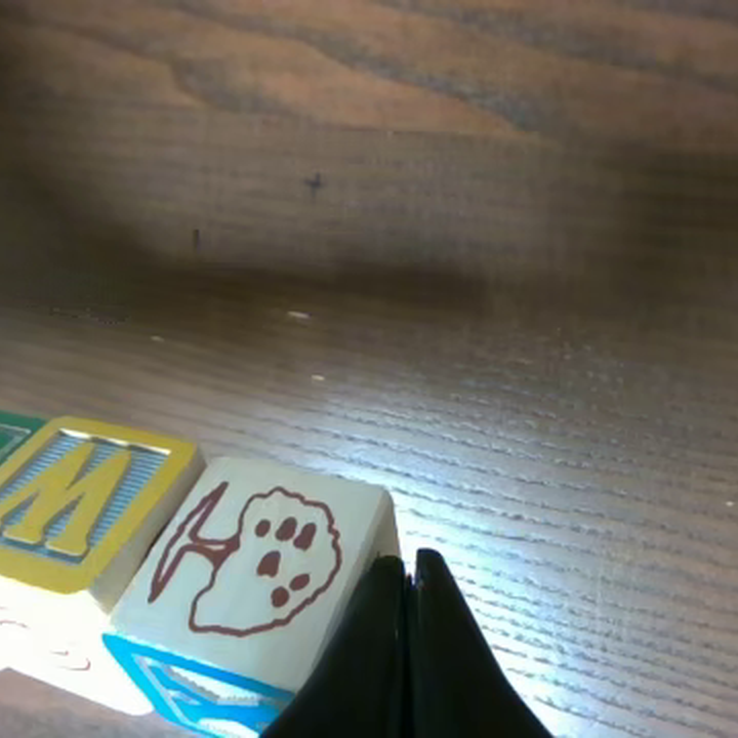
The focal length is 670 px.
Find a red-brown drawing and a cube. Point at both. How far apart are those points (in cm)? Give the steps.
Red-brown drawing: at (277, 562), depth ≈ 9.0 cm
Cube: at (35, 546), depth ≈ 9.2 cm
Difference in the image plane ≈ 3.4 cm
Depth difference = 9.2 − 9.0 = 0.2 cm
Distance = √(difference in the image plane² + depth difference²) = √(3.4² + 0.2²) = 3.4 cm
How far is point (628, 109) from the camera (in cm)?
15.5
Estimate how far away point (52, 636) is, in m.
0.094
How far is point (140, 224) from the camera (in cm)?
18.9
